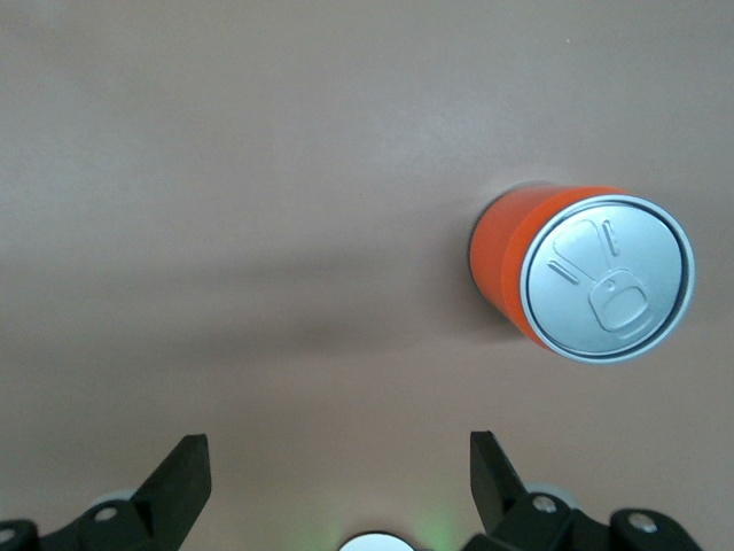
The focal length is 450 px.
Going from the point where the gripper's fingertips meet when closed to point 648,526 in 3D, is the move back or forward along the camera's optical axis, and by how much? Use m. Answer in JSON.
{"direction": "back", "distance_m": 0.069}

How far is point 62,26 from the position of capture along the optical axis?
57.6cm

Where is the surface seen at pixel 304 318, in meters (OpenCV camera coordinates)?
(-0.095, 0.060, 0.647)

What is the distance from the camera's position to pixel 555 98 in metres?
0.574

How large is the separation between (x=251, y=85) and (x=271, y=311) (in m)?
0.310

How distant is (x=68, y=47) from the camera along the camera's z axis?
581 millimetres

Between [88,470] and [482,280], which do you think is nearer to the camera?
[482,280]

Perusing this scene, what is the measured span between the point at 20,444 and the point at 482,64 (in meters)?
0.901

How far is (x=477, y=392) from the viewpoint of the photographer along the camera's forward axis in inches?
26.02

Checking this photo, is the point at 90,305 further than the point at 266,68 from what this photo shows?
Yes

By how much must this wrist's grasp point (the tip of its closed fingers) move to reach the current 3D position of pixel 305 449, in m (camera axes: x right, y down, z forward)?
(-0.089, 0.209, 0.527)

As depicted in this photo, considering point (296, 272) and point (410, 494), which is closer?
point (296, 272)

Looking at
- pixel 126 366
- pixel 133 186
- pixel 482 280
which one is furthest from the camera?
pixel 126 366

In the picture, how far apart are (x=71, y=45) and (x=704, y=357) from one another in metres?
0.977

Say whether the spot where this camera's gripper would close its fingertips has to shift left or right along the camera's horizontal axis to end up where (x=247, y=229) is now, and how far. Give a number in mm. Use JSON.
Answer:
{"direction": "left", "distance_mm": 161}

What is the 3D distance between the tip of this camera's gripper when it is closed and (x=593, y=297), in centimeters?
34.4

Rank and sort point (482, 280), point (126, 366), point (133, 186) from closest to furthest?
point (482, 280) < point (133, 186) < point (126, 366)

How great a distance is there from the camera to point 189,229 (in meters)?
0.625

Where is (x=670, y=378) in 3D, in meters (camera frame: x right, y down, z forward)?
(0.441, 0.148, 0.645)

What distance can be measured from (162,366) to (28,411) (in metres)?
0.237

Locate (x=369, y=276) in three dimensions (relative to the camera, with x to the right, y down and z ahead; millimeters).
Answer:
(0, -2, 631)

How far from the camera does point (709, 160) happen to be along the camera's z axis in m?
0.582

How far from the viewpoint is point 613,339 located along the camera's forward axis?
0.430 m

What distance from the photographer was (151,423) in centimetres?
69.0

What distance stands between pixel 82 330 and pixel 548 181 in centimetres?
70.8

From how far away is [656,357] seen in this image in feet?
2.100

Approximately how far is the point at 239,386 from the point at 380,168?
385mm
